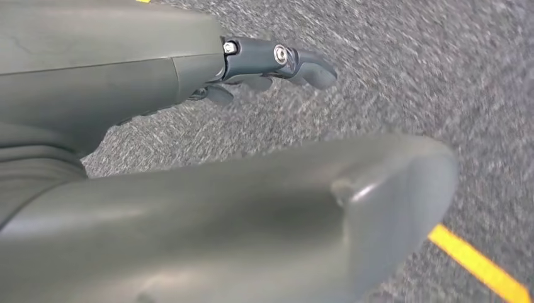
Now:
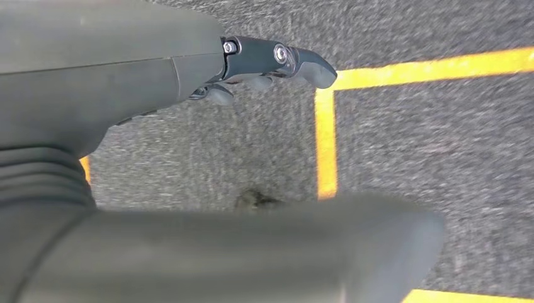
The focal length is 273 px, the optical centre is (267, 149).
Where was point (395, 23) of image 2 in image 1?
[349, 63]
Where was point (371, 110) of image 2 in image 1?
[325, 136]
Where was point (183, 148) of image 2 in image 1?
[142, 158]
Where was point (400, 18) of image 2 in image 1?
[354, 60]
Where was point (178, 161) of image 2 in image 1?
[135, 171]
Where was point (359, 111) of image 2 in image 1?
[315, 137]
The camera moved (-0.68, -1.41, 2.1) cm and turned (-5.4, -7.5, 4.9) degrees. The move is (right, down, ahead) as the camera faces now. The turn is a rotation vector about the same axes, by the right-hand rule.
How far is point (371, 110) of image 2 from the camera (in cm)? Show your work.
Same point in image 1: (325, 136)
Lens distortion: small
With the camera's turn undone = (325, 136) rotated by (5.4, 7.5, -4.9) degrees = (362, 102)
Parallax in x = 362 − 371 = -9 px, too small to triangulate
Depth by eye ≈ 40.3 cm
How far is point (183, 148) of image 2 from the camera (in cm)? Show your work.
Same point in image 1: (142, 158)
Lens distortion: small
With the camera's turn undone = (142, 158) rotated by (5.4, 7.5, -4.9) degrees = (183, 141)
Parallax in y = 141 − 148 = -7 px, too small to triangulate
Depth by eye ≈ 54.7 cm
